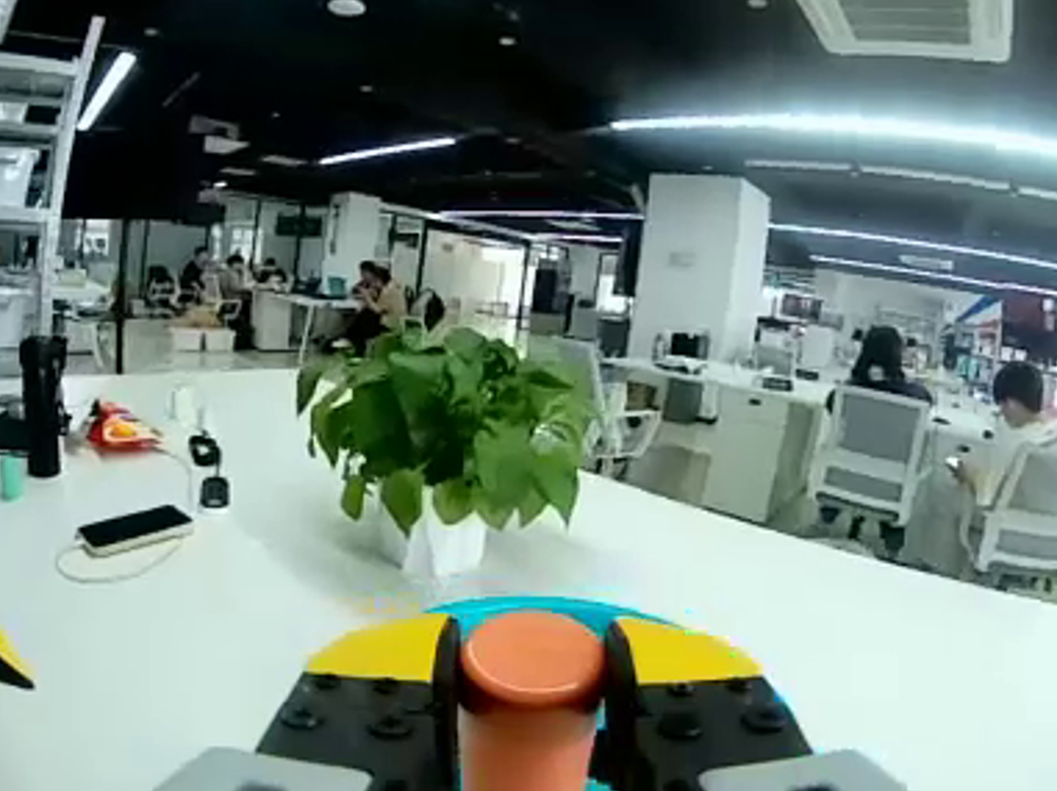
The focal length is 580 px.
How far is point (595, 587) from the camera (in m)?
0.72
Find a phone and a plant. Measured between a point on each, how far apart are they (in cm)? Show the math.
Phone: at (159, 525), depth ≈ 65.0 cm
Plant: at (453, 417), depth ≈ 62.7 cm
Offset across the image ≈ 43.5 cm
Depth offset = 65.0 − 62.7 = 2.3 cm
Straight-line distance = √(offset across the image² + depth offset²) = √(43.5² + 2.3²) = 43.6 cm
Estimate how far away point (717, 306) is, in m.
5.39
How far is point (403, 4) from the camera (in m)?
2.92
